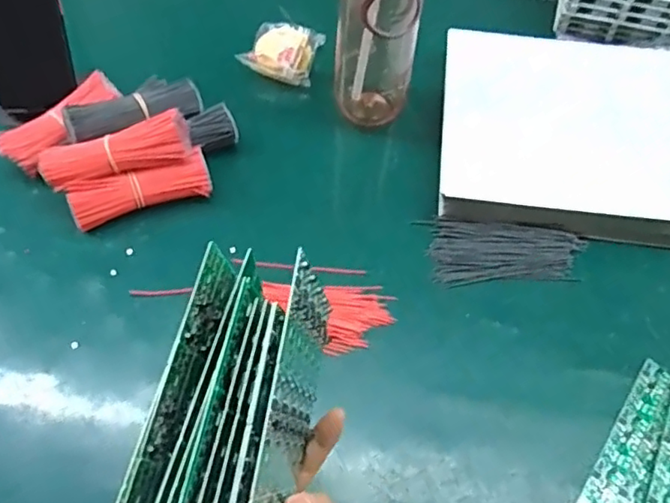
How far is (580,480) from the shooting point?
0.414 meters

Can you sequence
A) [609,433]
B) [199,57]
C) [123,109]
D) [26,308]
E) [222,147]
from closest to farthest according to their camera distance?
[609,433]
[26,308]
[123,109]
[222,147]
[199,57]

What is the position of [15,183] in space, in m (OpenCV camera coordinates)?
(-0.291, -0.062, 0.542)

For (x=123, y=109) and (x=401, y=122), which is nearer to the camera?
(x=123, y=109)

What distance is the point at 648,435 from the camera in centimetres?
43.2

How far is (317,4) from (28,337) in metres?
0.686

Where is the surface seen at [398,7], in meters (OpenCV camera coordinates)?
(0.053, -0.203, 0.495)

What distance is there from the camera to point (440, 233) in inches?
20.72

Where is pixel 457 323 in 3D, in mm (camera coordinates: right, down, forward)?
(100, 58, 483)

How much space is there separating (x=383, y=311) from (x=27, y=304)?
0.947ft

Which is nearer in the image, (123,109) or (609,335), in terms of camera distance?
(609,335)

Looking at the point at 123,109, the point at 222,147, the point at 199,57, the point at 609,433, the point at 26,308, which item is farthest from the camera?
the point at 199,57

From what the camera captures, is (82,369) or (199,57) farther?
(199,57)

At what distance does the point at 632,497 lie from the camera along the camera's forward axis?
1.337ft

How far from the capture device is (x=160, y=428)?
0.246 metres

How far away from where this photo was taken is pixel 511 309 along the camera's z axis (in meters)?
0.488

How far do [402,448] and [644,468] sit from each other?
16.9 cm

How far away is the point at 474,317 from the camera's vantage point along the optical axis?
48.4 cm

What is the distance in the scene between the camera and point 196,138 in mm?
554

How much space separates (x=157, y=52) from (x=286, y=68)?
422 millimetres

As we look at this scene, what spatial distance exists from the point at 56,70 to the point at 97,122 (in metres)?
0.325

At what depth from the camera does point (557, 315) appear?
0.486 metres

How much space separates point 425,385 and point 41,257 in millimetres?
336
